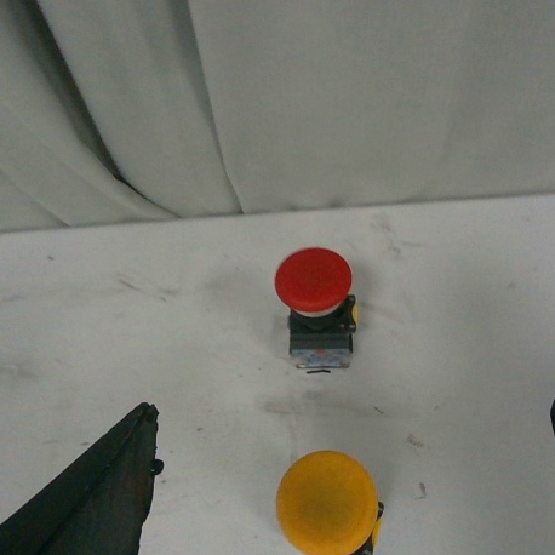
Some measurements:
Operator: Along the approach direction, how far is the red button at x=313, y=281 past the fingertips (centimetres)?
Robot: The axial distance from the jaws to the red button at x=313, y=281 is 13.2 cm.
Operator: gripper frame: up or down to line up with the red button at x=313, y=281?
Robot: In the end effector's frame, pointing straight at the red button at x=313, y=281 requires the gripper to move down.
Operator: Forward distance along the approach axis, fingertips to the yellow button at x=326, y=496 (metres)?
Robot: The forward distance from the fingertips along the gripper's axis to the yellow button at x=326, y=496 is 0.042 m.
